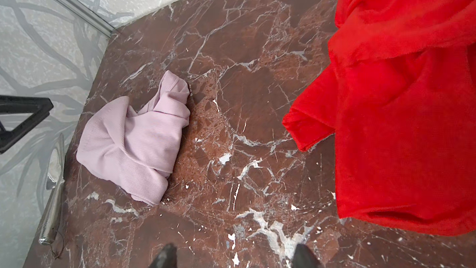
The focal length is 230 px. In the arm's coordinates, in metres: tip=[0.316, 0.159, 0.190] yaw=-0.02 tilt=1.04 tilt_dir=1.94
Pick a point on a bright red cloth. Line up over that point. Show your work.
Bright red cloth: at (422, 97)
Where the gripper would land: (325, 246)
Gap right in the image ≈ 0.102 m
Gap up in the image ≈ 0.095 m
Image right, in the arm's axes = (cos(yaw), sin(yaw)) = (cos(-0.02), sin(-0.02)) = (1.000, -0.020)
Image up, in the arm's axes = (-sin(yaw), cos(yaw)) = (0.020, 1.000)
Move = gap right × image right + gap up × image up = 0.102 × (1.000, -0.020) + 0.095 × (0.020, 1.000) = (0.104, 0.093) m
Target = tip + move = (0.316, 0.159) + (0.104, 0.093) = (0.420, 0.252) m
Length of the move = √(0.104² + 0.093²) = 0.140 m
Lined up before the move (within 0.02 m)? 0.140 ≥ 0.02, so no
